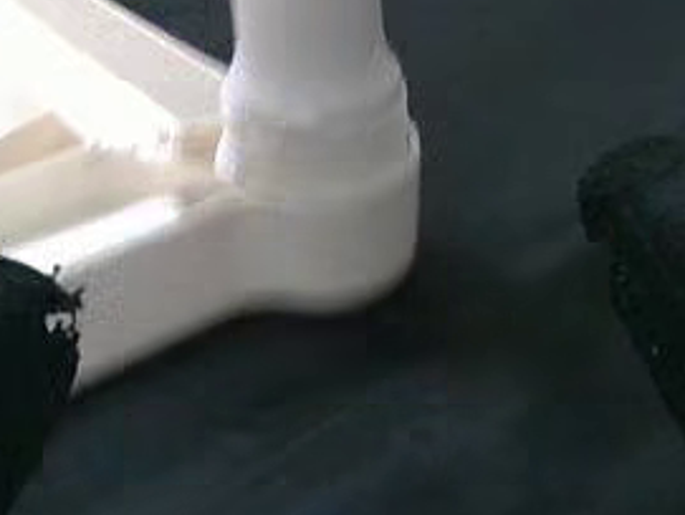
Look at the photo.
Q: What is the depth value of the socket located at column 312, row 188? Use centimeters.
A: 24.3 cm.
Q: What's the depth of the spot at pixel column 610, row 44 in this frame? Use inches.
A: 13.8 in.
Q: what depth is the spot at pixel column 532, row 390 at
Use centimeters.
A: 22.6 cm.
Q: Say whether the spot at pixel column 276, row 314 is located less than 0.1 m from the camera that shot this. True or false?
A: False.
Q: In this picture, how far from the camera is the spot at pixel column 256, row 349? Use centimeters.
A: 24.1 cm.
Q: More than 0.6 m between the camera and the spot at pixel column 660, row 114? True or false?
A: False.
